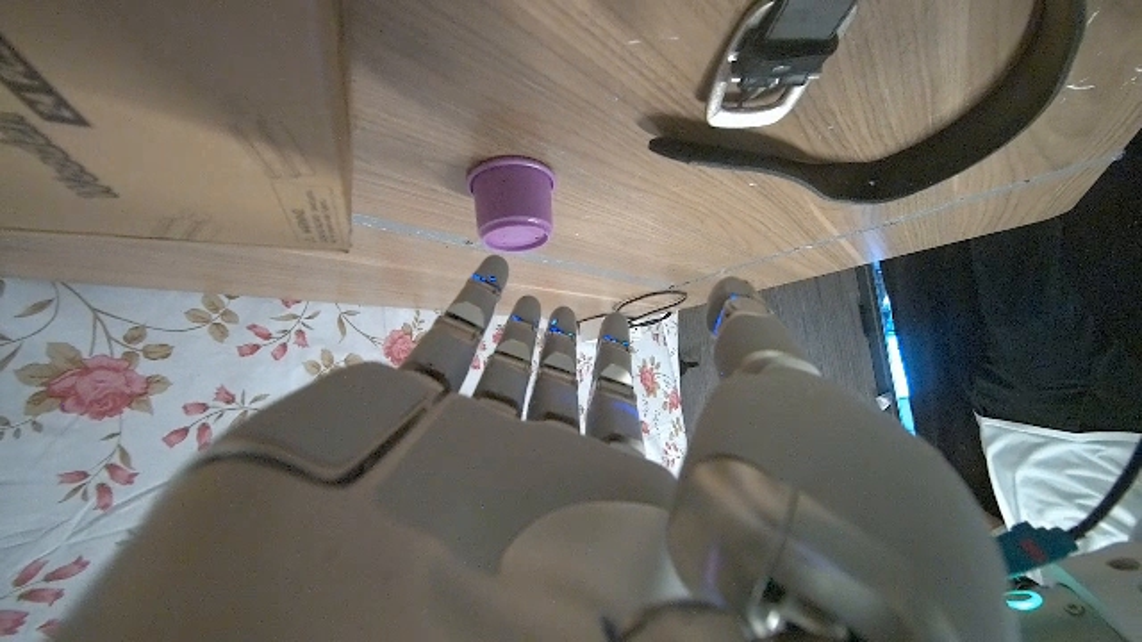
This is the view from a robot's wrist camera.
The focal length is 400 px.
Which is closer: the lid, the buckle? The buckle
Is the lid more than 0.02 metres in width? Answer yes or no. Yes
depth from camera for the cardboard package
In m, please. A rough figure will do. 0.11 metres
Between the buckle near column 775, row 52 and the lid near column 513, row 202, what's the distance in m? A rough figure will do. 0.16 metres
